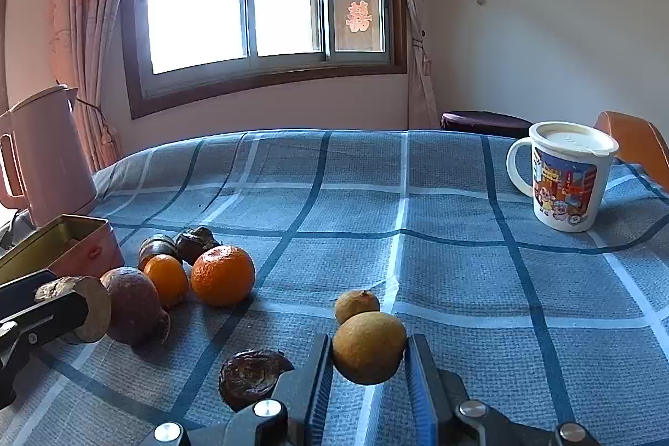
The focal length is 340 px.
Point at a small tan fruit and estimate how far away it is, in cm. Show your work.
Pixel: (369, 343)
Edge pixels: (332, 348), (404, 348)
Span in pixels = 404 - 332 = 72 px
True span ≈ 2.5 cm
Distance = focal length × true span / span in pixels = 340 × 2.5 / 72 = 11.8 cm
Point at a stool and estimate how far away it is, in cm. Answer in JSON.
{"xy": [464, 121], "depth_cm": 181.0}
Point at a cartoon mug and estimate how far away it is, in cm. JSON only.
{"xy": [573, 158], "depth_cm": 25.6}
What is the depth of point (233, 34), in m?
1.226
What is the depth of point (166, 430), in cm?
6.2
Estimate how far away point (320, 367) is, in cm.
9.8
